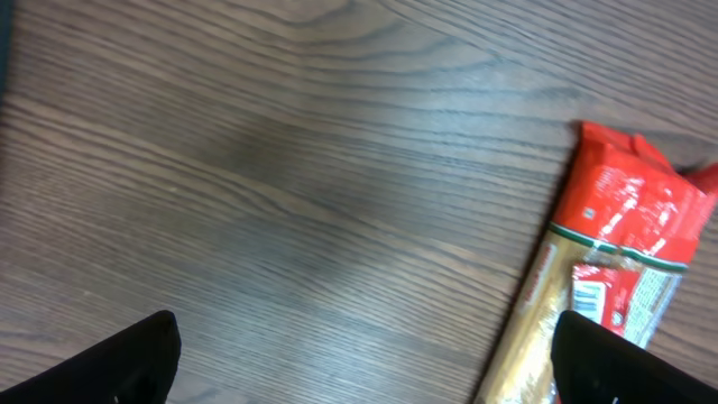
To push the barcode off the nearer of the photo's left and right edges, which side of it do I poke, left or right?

Left

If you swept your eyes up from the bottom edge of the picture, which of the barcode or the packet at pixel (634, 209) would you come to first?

The barcode

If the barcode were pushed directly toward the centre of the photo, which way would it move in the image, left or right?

Left

